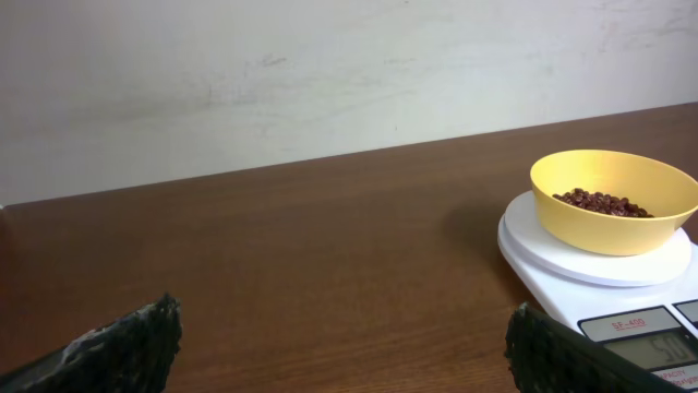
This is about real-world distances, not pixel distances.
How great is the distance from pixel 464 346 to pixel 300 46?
1.520 feet

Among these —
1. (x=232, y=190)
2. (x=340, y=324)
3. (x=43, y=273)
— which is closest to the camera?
(x=340, y=324)

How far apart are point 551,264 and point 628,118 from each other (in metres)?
0.50

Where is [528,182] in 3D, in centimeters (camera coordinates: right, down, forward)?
(23.8, -2.0, 47.0)

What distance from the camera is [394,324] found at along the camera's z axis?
0.30 meters

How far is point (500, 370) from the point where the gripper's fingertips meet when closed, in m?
0.21

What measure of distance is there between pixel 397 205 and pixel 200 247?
0.25m

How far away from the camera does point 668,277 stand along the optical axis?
0.27 meters

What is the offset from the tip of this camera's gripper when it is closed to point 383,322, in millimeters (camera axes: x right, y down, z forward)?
(30, 73, 207)

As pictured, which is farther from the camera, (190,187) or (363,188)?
(190,187)

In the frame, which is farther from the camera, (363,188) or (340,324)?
(363,188)

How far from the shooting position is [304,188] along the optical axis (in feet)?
1.75

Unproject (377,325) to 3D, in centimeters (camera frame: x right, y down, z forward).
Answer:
(2.4, 10.8, 30.0)

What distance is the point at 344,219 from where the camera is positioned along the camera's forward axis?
446mm

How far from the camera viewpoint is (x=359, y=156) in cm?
61.1

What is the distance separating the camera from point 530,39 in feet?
1.85

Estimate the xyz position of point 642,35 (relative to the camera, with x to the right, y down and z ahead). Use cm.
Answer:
(48.4, -26.7, 57.8)

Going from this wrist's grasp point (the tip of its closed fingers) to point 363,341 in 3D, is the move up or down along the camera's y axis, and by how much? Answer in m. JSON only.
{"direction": "down", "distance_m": 0.083}

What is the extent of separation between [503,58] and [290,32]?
343 millimetres

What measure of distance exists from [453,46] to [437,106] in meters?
0.10

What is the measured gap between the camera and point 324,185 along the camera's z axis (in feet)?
1.76

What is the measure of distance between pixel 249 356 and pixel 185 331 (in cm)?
7.3

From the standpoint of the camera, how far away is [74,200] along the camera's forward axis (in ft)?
1.94

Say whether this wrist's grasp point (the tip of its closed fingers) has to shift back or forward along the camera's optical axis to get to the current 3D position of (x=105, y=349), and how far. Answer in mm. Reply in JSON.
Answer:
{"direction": "back", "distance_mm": 28}

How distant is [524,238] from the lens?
1.042 ft

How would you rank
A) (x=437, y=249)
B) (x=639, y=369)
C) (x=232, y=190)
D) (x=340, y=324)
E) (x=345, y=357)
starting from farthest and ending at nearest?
(x=232, y=190) > (x=437, y=249) > (x=340, y=324) > (x=345, y=357) > (x=639, y=369)

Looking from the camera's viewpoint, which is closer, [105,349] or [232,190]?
[105,349]
